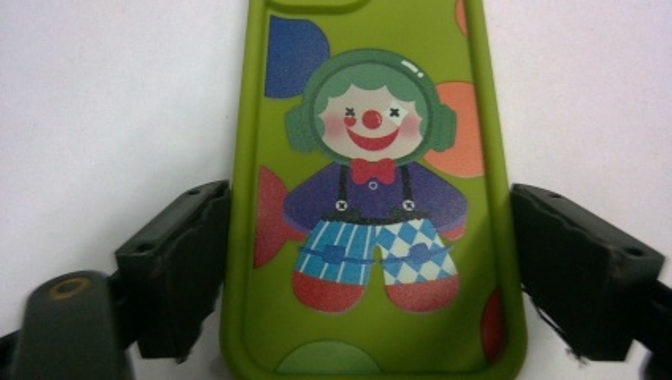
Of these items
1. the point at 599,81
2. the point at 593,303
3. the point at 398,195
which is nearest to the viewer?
the point at 593,303

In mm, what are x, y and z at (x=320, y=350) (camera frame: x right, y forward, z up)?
(-3, 78, -37)

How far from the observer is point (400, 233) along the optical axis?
0.085 m

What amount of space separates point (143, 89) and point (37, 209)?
0.049 metres

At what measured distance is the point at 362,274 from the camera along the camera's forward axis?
0.271 feet

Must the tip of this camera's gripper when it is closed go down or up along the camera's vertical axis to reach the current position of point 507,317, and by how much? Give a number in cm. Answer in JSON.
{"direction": "down", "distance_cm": 2.3}

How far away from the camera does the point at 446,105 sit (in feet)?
0.309

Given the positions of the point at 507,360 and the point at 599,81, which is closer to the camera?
the point at 507,360

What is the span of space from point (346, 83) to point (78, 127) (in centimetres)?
8.9

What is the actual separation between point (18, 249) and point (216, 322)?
0.066 m

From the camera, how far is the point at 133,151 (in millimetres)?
110

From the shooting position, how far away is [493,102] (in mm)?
94

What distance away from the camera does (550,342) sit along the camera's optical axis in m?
0.093

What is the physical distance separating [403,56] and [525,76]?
0.159 ft

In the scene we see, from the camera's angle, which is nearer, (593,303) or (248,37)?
(593,303)

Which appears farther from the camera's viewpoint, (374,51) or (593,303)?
(374,51)

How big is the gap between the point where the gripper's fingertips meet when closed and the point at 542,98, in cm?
7.1

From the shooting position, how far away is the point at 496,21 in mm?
122

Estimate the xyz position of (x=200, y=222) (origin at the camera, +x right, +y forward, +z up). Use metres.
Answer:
(-0.029, 0.074, -0.007)

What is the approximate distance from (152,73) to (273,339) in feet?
0.316

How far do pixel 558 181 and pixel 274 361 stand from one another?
0.098 meters

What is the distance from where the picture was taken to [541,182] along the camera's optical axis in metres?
0.107

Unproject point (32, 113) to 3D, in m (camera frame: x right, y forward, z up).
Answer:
(-0.101, 0.113, 0.026)

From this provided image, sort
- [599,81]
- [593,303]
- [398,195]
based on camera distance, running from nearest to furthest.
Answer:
[593,303], [398,195], [599,81]

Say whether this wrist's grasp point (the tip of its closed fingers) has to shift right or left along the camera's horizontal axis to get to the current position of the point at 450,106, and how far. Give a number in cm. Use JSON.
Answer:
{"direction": "right", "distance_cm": 2.2}

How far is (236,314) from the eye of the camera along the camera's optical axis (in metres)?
0.079

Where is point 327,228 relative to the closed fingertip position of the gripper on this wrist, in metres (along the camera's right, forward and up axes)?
(-0.012, -0.028, -0.002)
